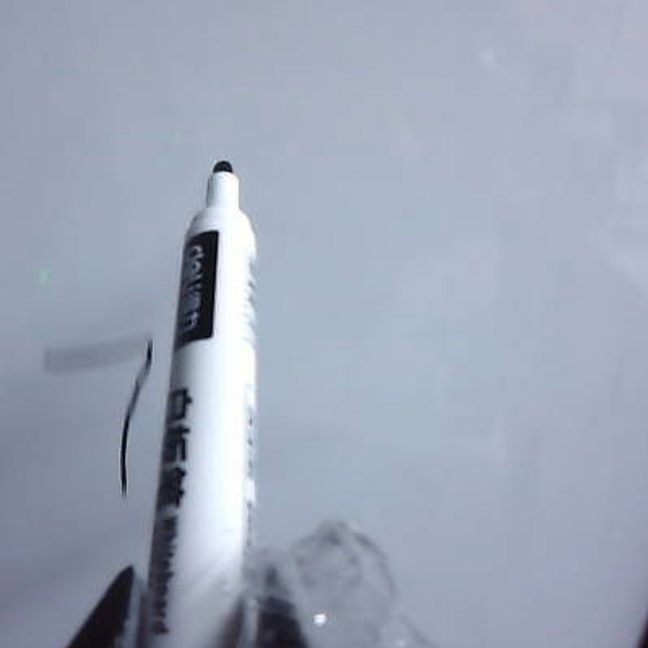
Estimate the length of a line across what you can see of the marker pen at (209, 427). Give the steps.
Physical size ≈ 1.3 cm
Endpoints: (164, 422), (253, 432)
Size in pixels = √((253 - 164)² + (432 - 422)²) = 90 px
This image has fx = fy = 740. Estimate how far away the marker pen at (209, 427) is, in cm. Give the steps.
Distance = focal length · physical size / size in pixels = 740 · 1.3 / 90 = 10.7 cm
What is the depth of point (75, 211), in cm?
39.1
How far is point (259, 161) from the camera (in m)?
0.36
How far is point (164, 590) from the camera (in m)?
0.09
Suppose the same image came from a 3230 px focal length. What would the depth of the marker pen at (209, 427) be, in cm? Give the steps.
Distance = focal length · physical size / size in pixels = 3230 · 1.3 / 90 = 46.7 cm
